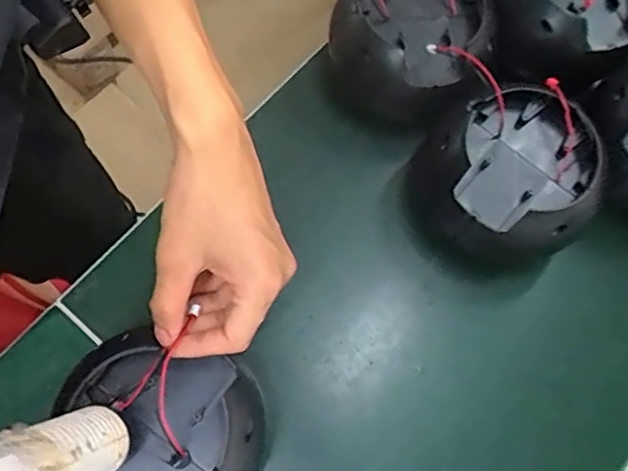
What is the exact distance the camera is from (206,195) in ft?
1.048

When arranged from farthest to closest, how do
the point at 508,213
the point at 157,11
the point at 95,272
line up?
the point at 95,272
the point at 508,213
the point at 157,11

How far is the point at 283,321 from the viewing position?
46.7 cm

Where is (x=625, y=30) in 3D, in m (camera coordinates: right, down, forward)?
(0.252, -0.165, 0.488)

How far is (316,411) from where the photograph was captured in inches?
17.47

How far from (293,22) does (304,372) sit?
4.474 ft

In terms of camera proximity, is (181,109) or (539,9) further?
(539,9)

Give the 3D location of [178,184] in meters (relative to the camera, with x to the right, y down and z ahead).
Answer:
(-0.072, -0.027, 0.321)

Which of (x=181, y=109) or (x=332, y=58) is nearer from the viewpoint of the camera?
(x=181, y=109)

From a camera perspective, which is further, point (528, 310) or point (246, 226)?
point (528, 310)

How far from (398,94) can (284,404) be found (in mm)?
251

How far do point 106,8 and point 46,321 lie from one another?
24.8 cm

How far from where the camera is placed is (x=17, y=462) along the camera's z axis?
240mm

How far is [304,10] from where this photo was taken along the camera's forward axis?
5.216 feet

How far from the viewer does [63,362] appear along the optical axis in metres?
0.449

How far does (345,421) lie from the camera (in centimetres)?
44.3

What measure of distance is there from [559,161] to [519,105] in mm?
50

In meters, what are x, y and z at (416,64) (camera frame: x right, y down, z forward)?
(0.077, -0.129, 0.453)

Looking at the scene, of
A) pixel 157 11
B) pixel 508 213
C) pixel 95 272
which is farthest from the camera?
pixel 95 272

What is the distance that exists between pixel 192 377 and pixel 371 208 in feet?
0.662

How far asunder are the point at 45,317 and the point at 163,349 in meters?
0.152

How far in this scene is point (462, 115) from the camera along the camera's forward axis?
0.425 meters

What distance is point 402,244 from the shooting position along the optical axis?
0.474 m
